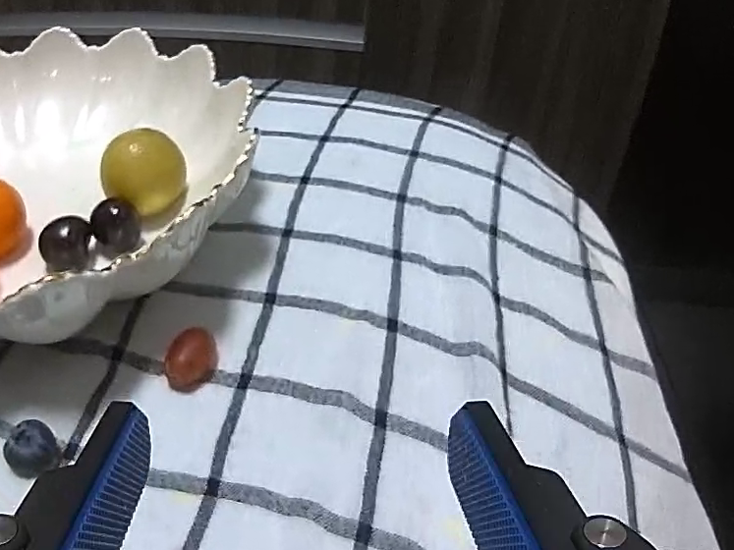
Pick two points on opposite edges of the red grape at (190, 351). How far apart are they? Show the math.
Real size ≈ 2.8 cm
Edge pixels: (190, 326), (190, 392)
Size in the image = 392 − 326 = 66 px
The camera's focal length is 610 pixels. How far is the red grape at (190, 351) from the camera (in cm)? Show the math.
Distance from the camera = focal length × real size ÷ size in the image = 610 × 2.8 ÷ 66 = 25.9 cm
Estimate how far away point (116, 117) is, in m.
0.39
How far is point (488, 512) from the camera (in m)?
0.09
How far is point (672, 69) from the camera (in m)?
0.63
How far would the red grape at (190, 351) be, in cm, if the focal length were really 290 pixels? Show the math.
Distance from the camera = focal length × real size ÷ size in the image = 290 × 2.8 ÷ 66 = 12.3 cm
